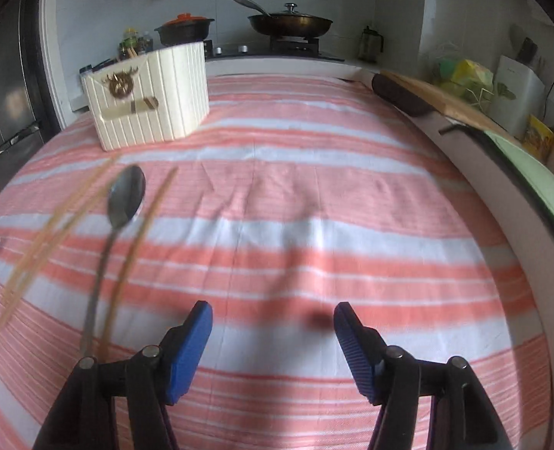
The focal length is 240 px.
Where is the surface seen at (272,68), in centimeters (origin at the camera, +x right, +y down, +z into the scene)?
(-0.9, -44.6, 56.7)

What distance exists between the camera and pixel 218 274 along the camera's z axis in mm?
141

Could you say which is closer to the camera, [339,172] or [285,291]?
[285,291]

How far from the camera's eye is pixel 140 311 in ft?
0.391

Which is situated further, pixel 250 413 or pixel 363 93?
pixel 363 93

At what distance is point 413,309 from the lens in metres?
0.123

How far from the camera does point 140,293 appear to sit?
5.03 inches

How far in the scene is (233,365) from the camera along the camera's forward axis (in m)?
0.103

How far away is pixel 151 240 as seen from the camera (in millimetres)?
157

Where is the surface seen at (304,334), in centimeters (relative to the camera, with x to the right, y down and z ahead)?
(1.5, 5.7, 11.3)

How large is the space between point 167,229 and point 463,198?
0.298m

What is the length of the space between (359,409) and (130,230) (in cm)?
19.8

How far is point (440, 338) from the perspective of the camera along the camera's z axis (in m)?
0.107

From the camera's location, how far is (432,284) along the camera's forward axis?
0.134 meters

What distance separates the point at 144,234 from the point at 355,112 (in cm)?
36.4

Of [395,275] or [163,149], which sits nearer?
[395,275]

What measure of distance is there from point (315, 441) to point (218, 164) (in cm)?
23.4

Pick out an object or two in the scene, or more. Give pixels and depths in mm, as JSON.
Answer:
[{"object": "spoon", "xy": [125, 203], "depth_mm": 172}]
